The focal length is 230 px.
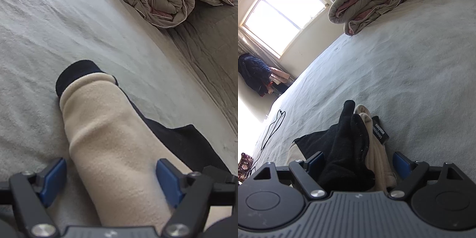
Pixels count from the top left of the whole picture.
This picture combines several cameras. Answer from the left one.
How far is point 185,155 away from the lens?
238mm

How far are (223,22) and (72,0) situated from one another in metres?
0.844

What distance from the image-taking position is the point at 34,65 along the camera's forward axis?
0.633 feet

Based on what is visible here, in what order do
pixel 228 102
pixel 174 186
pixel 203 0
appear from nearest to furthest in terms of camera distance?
pixel 174 186 < pixel 228 102 < pixel 203 0

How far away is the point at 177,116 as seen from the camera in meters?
0.409

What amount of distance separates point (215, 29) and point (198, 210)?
1067 millimetres

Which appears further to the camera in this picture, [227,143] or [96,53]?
[227,143]

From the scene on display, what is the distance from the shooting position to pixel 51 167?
12.3cm

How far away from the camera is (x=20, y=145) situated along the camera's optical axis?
0.443 feet

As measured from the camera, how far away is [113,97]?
16.2 cm

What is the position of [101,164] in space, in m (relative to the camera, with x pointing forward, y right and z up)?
(0.135, -0.011, -0.027)

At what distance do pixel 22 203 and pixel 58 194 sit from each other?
0.189ft

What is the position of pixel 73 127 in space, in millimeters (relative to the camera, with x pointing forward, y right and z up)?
(155, -31, -6)

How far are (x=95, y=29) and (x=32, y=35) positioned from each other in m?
0.169

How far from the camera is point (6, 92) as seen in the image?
15.1 centimetres

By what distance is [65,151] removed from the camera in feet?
0.529

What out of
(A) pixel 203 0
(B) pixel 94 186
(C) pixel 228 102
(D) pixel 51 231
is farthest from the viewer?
(A) pixel 203 0

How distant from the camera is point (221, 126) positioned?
641 mm

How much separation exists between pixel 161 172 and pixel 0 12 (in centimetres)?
21.5

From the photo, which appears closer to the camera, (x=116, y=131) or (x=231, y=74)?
(x=116, y=131)

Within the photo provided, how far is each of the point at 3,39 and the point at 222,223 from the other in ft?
0.675

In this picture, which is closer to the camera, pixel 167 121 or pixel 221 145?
pixel 167 121

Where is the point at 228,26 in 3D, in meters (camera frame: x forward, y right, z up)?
(0.919, 0.514, 0.425)
